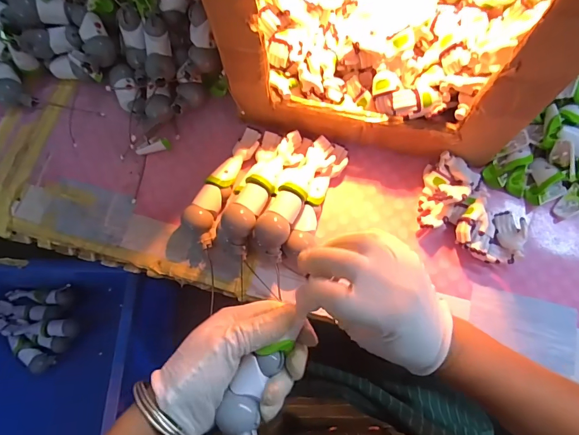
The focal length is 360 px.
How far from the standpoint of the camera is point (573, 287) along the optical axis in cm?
40.2

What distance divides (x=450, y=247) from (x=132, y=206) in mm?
385

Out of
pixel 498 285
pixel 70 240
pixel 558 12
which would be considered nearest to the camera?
pixel 558 12

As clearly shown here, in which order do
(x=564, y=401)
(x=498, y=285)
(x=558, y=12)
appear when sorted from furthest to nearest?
(x=498, y=285) → (x=564, y=401) → (x=558, y=12)

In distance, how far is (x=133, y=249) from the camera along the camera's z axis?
43.6cm

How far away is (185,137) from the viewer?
476 mm

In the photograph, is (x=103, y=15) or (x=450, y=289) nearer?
(x=450, y=289)

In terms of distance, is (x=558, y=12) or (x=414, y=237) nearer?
(x=558, y=12)

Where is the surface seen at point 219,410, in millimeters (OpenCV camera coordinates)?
(-53, 146, 277)

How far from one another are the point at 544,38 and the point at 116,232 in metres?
0.458

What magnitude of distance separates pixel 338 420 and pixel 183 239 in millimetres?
279

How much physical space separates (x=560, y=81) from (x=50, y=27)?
1.867 ft

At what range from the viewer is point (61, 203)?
45.4 centimetres

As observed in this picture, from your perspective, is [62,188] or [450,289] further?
[62,188]

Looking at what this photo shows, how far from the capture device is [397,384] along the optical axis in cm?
45.8

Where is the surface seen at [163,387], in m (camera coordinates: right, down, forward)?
(-0.088, 0.119, 0.255)

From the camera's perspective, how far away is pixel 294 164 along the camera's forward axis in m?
0.438

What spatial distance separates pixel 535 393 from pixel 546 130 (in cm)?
28.2

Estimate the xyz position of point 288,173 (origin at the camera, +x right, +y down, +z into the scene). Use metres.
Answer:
(-0.001, -0.049, 0.409)

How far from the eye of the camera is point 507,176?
424mm

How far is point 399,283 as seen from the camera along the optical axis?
0.263 m

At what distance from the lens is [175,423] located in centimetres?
25.3

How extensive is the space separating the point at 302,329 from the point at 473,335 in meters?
0.139
